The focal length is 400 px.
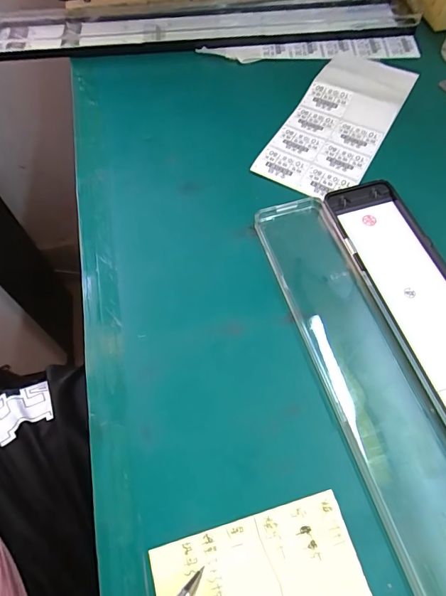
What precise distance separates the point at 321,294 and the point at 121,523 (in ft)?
0.601

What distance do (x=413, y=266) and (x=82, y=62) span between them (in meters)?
0.388

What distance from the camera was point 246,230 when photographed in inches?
12.12

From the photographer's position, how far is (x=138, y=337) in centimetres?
26.4

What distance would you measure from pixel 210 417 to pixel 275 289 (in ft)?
0.323

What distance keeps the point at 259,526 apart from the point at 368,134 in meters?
0.321

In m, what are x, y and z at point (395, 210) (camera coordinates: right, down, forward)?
(0.135, -0.068, 0.309)

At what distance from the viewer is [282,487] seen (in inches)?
8.61

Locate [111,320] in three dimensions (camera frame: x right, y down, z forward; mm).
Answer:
(-76, 15, 271)

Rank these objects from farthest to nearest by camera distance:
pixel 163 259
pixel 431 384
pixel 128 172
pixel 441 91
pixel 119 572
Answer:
pixel 441 91, pixel 128 172, pixel 163 259, pixel 431 384, pixel 119 572

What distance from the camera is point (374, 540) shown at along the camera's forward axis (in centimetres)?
20.6

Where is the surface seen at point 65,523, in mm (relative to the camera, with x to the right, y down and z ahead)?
(-139, 198, 350)

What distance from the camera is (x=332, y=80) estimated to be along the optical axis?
385 millimetres

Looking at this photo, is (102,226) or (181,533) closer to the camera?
(181,533)

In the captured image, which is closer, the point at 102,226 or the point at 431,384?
the point at 431,384

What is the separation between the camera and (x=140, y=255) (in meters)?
0.298

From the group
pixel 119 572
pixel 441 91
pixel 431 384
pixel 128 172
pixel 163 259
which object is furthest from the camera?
pixel 441 91

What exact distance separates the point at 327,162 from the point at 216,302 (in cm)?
16.0

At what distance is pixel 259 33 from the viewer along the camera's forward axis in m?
0.421

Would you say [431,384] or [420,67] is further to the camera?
[420,67]

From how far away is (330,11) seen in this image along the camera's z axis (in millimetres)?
434

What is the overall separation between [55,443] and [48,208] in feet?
2.342

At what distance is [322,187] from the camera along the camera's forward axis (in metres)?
0.324
